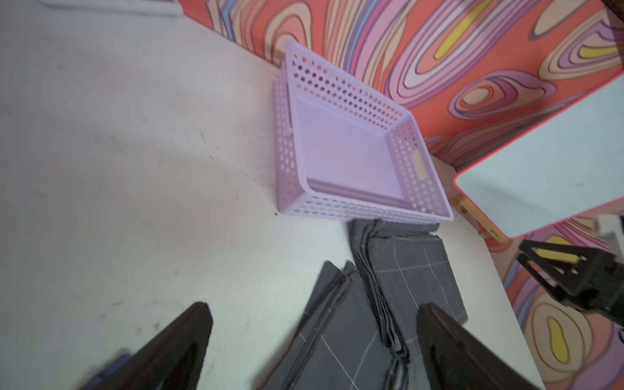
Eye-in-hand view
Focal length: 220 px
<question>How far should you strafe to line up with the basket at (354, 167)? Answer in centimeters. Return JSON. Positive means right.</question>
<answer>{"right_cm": 8.4}</answer>
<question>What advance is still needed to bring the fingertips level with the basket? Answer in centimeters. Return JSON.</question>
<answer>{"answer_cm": 34.5}</answer>
